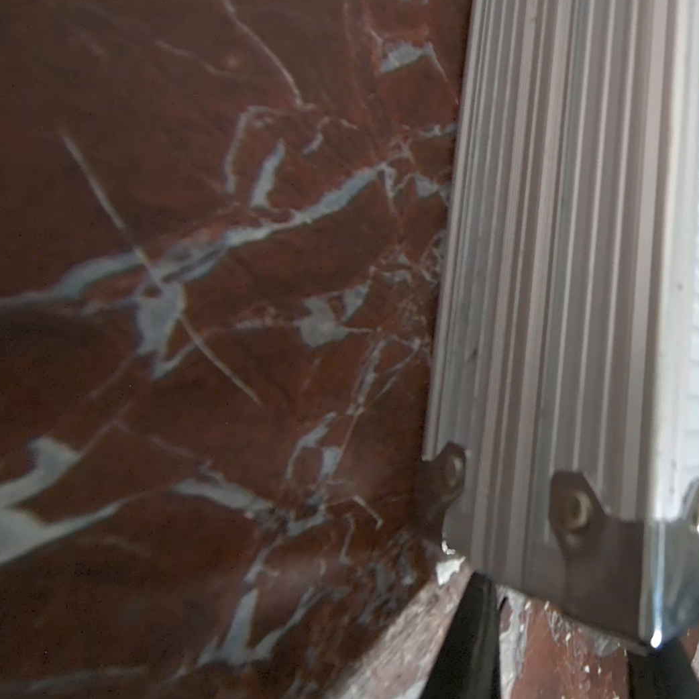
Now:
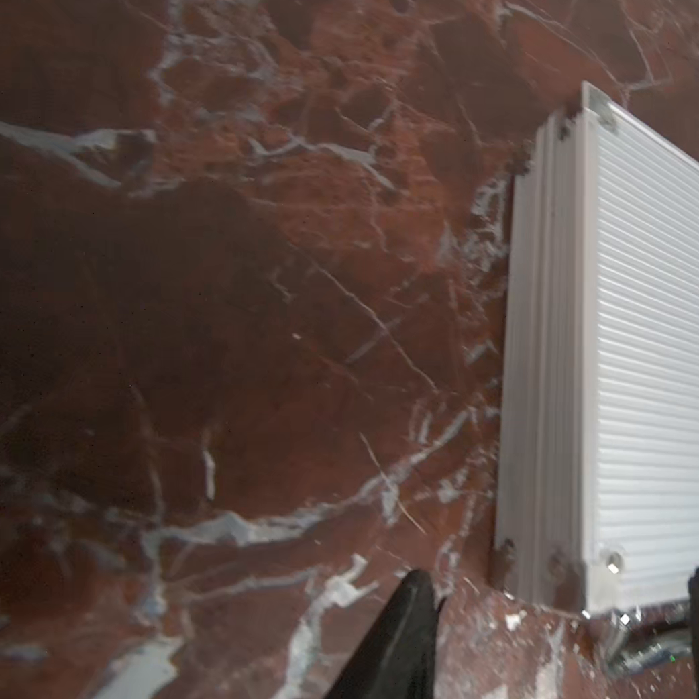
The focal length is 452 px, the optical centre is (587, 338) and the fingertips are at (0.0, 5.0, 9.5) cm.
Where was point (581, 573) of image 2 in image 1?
[647, 547]
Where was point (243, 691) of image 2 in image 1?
out of view
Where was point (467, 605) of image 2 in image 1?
[357, 547]
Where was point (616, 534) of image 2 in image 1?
out of view
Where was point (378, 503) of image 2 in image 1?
[131, 326]
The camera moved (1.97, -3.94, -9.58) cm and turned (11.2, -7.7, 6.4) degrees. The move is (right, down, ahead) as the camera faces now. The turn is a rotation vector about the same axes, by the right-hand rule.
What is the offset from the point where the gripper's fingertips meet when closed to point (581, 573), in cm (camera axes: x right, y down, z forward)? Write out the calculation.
Same point in image 1: (647, 547)
Lens distortion: small
Corrected for the turn = (647, 547) rotated by (-11.2, 7.7, -6.4) degrees = (754, 663)
Disparity in x = 754 - 581 = 173 px
Pixels from centre = 754 - 587 = 167 px
Depth = (focal length * move right - pixels from centre * move ahead) / disparity = (452 * 1.97 - 167 * (-9.58)) / 173 = (890.44 - (-1599.86)) / 173 = 2490.3 / 173 = 14.4 cm
Right of the camera ≈ -0.2 cm
Down from the camera ≈ 7.0 cm
From the fingertips = (right, down, depth) - fingertips = (-0.2, 7.0, 14.4) - (0.0, 5.0, 9.5) = (-0.2, 2.0, 4.9) cm
Is that point where the fingertips would close? no
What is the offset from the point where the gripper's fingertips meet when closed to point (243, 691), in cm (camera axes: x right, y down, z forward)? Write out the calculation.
Same point in image 1: out of view, so can't triangulate
Depth ≈ 13.6 cm
Right of the camera ≈ -10.4 cm
Down from the camera ≈ 10.0 cm
From the fingertips = (right, down, depth) - fingertips = (-10.4, 10.0, 13.6) - (0.0, 5.0, 9.5) = (-10.4, 5.0, 4.1) cm
Is that point where the fingertips would close? no
